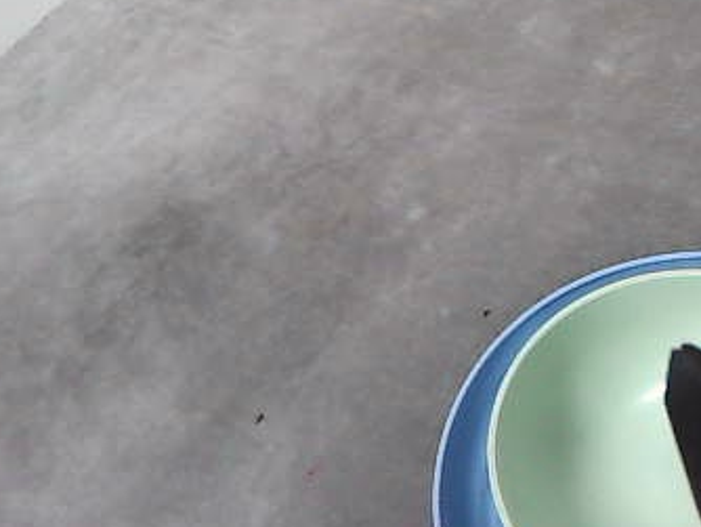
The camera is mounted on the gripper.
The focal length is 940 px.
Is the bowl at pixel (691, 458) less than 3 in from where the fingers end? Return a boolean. True
